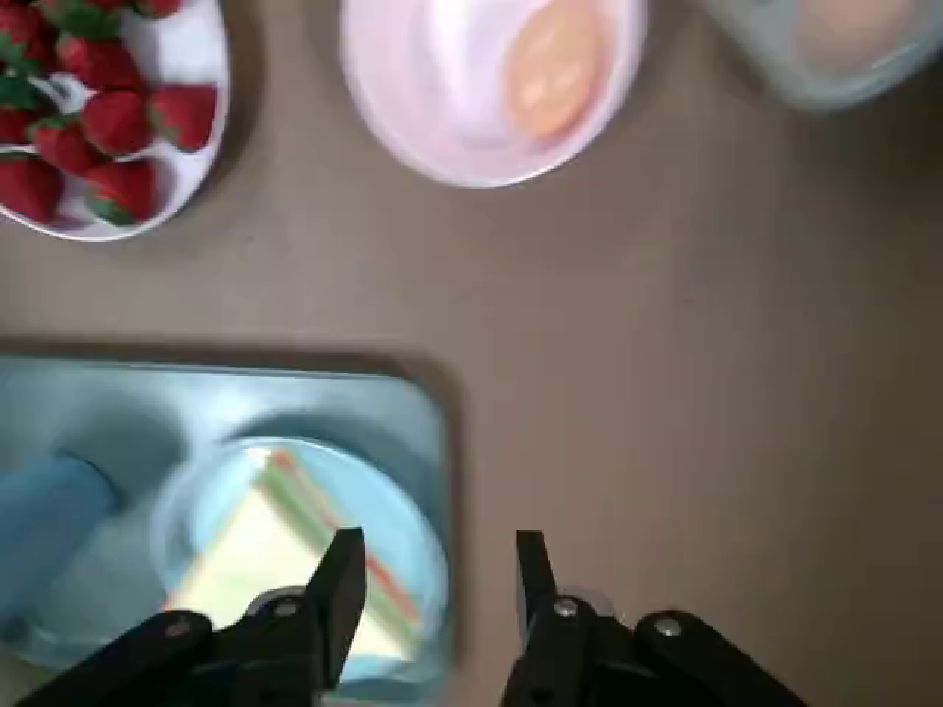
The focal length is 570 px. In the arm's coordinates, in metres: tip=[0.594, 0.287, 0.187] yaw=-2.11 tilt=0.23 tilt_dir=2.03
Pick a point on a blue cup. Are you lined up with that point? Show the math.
Blue cup: pixel (56, 500)
Spot straight below the gripper: (499, 356)
Gap right in the image ≈ -0.266 m
Gap up in the image ≈ -0.087 m
Image right, in the arm's axes = (cos(yaw), sin(yaw)) = (cos(-2.11), sin(-2.11)) = (-0.513, -0.858)
Image up, in the arm's axes = (-sin(yaw), cos(yaw)) = (0.858, -0.513)
Move = gap right · image right + gap up · image up = -0.266 · (-0.513, -0.858) + (-0.087) · (0.858, -0.513) = (0.062, 0.273) m
Goal = tip + move = (0.594, 0.287) + (0.062, 0.273) = (0.656, 0.560) m
Length of the move = √(0.062² + 0.273²) = 0.280 m
Lined up (within 0.02 m)? 0.280 ≥ 0.02, so no
